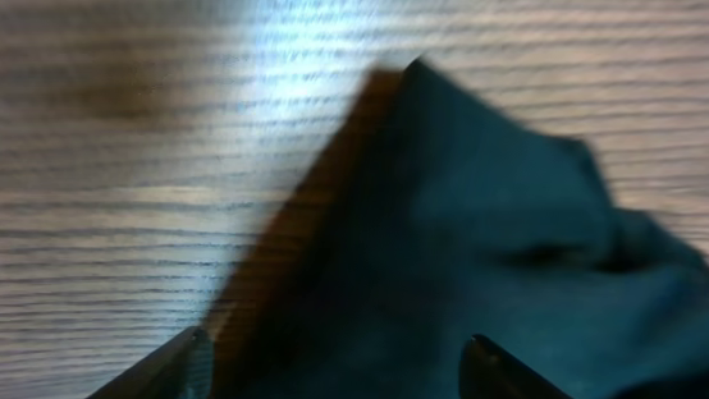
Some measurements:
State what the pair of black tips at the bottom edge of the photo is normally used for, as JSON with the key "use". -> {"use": "grasping and holding objects"}
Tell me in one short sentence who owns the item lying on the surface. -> The photo can't show who owns it.
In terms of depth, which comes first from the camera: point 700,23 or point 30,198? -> Point 30,198
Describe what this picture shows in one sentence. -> A blurry close-up shows a dark, bluish piece of fabric with folds lying on a striped brown wood-grain surface, with two black gripper tips at the bottom edge.
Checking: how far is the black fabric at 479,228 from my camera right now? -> ~16.1 centimetres
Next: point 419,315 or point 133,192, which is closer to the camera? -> Point 133,192
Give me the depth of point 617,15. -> ~17.3 centimetres
